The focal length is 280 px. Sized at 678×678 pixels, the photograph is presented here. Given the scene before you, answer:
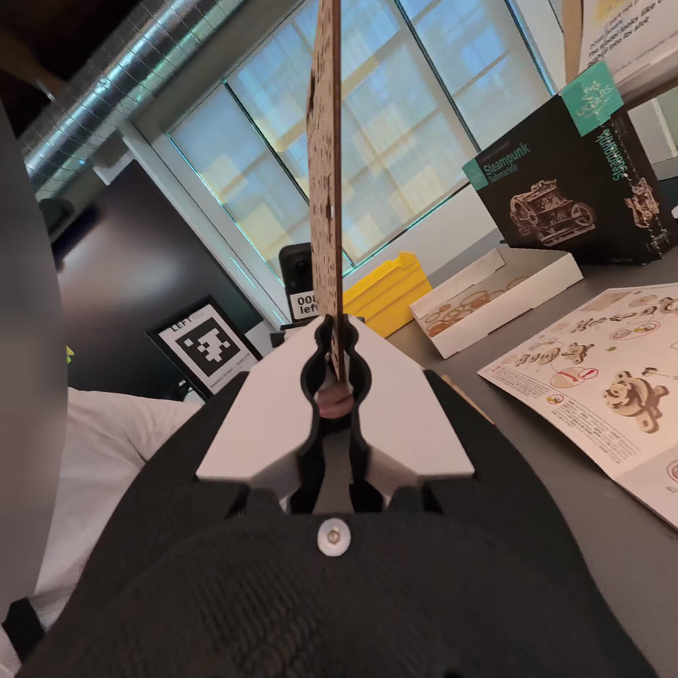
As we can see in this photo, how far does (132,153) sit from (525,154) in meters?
3.236

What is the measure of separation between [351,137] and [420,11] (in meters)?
1.089

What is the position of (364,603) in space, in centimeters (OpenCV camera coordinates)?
(0.4, 4.0, 4.3)

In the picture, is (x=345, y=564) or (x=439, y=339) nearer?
(x=345, y=564)

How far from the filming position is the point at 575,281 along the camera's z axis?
307 mm

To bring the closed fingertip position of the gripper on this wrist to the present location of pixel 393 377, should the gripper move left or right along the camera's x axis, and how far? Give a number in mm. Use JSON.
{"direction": "right", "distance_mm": 19}

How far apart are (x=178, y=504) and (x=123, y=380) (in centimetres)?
196.1

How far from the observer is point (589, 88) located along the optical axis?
22.3 cm

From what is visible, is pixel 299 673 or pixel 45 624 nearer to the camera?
pixel 299 673

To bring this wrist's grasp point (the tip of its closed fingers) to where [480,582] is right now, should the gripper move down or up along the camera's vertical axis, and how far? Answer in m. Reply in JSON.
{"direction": "down", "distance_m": 0.051}

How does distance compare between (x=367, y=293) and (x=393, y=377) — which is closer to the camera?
(x=393, y=377)

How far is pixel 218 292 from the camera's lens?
1504mm

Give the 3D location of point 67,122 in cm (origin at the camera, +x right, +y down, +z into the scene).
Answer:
(-187.5, -149.5, 196.3)

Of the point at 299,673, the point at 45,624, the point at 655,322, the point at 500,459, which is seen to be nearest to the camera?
the point at 299,673

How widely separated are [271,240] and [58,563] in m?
2.961

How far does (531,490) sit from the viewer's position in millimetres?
61

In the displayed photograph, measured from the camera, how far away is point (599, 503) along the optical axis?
0.143 metres

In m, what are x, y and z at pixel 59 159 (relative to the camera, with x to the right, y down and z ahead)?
(-2.050, -1.319, 2.089)

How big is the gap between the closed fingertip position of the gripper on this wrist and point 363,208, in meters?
2.964

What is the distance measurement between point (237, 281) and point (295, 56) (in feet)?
6.703

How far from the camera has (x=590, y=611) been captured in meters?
0.045

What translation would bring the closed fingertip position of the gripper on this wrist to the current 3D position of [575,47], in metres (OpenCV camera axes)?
(0.246, -0.288, 0.141)

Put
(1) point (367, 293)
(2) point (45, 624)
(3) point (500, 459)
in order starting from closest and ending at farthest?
1. (3) point (500, 459)
2. (2) point (45, 624)
3. (1) point (367, 293)

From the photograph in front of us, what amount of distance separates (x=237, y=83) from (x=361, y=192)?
1451 mm

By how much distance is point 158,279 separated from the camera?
1486 millimetres

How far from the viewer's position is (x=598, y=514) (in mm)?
139

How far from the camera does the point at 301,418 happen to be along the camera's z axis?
0.078m
